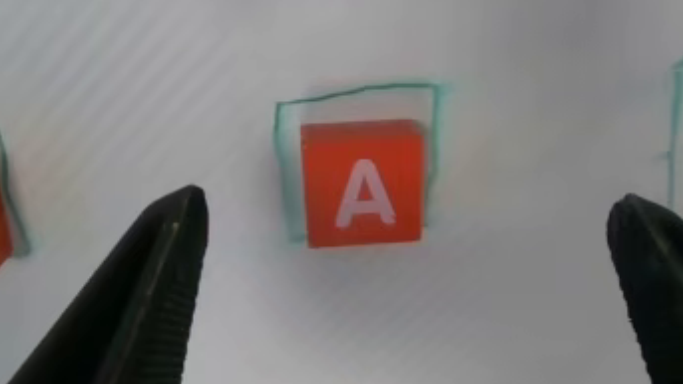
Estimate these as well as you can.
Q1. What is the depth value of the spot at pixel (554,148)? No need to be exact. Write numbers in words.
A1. Eighteen centimetres

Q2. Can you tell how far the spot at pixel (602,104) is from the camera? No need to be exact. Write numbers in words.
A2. Seventeen centimetres

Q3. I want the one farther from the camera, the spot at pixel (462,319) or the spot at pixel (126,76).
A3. The spot at pixel (462,319)

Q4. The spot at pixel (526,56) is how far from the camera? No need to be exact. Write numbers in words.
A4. Seventeen centimetres

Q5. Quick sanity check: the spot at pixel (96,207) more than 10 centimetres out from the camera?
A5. Yes

